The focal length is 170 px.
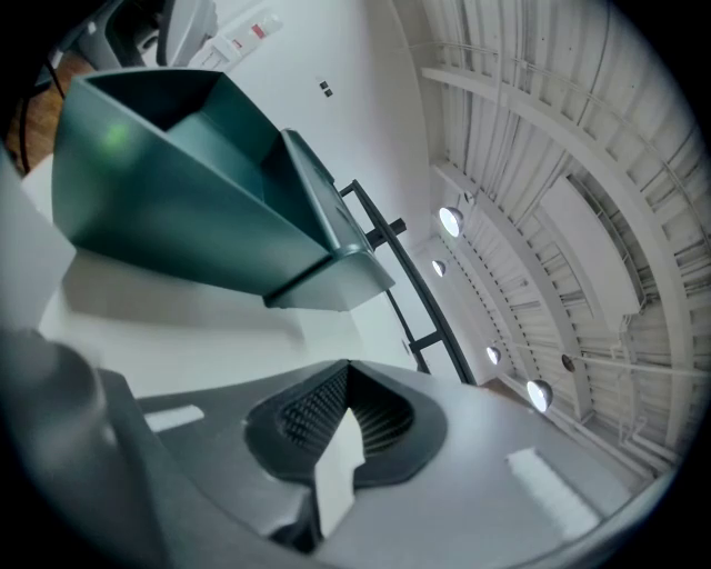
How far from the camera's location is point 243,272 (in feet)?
0.328

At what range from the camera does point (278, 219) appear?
0.075 m

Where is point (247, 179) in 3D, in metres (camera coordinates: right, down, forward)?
(-0.170, -0.159, 0.211)

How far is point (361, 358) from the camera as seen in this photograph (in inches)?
10.42

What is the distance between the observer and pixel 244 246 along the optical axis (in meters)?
0.080

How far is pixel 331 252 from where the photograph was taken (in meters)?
0.114

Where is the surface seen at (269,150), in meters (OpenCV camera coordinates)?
(-0.147, -0.222, 0.223)

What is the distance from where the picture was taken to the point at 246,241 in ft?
0.257

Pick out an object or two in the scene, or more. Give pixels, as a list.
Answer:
- box (190, 212)

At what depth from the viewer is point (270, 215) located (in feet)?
0.235

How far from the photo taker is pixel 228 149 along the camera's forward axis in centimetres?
18.2
